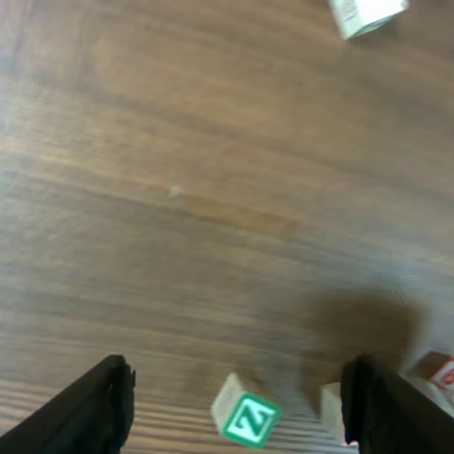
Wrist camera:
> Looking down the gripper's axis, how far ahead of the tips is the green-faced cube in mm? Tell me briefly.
That'd be 61 mm.
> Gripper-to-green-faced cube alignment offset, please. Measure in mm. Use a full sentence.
Move 2 mm right and 84 mm down to align with the green-faced cube.
